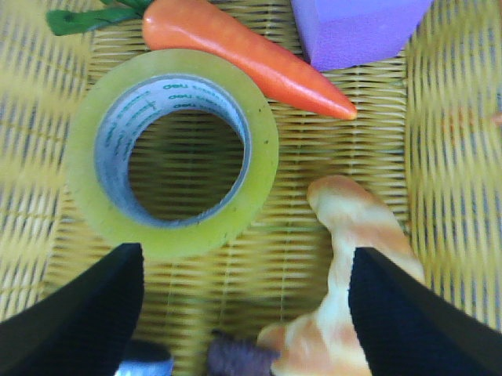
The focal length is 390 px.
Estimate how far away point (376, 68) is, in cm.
26.0
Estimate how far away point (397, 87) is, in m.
0.258
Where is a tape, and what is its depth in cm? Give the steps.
Location: (159, 82)
Edge pixels: (78, 112), (267, 194)
Span in the image = sqrt((267 - 78)^2 + (194 - 112)^2) = 206 px
Physical span ≈ 11.2 cm
Distance from the camera = focal length * physical span / span in the image = 390 * 11.2 / 206 = 21.2 cm
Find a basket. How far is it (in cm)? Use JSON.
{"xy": [422, 145], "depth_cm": 23.9}
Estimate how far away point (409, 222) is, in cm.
23.6
